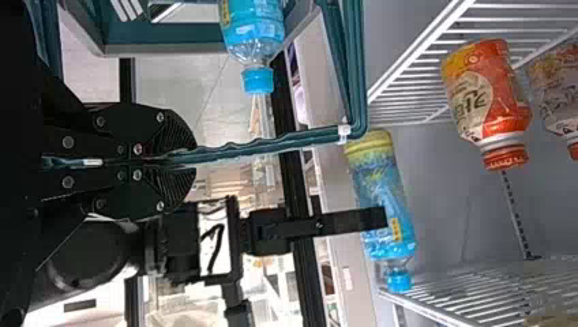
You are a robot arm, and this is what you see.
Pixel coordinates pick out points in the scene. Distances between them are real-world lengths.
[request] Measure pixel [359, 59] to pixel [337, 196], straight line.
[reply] ~417 mm
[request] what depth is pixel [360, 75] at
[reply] It's roughly 211 mm from the lens.
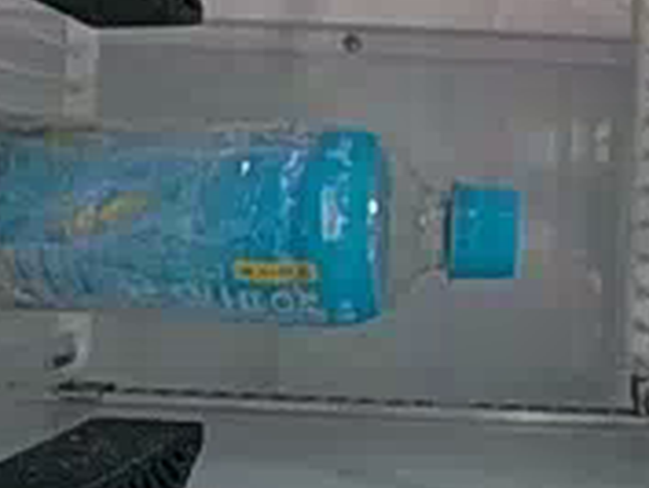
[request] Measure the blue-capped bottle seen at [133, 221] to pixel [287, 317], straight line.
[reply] ~54 mm
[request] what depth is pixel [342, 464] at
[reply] It's roughly 323 mm from the lens.
